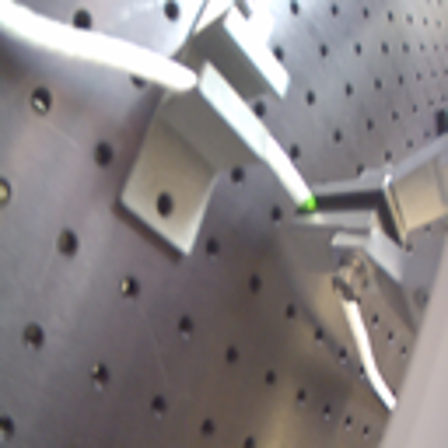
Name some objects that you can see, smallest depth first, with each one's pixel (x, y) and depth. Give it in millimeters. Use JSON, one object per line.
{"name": "white cable", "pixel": [19, 22], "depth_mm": 80}
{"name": "metal angle bracket", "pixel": [236, 47], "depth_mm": 113}
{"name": "metal angle bracket", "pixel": [197, 134], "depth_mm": 121}
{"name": "white cable", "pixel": [351, 309], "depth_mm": 180}

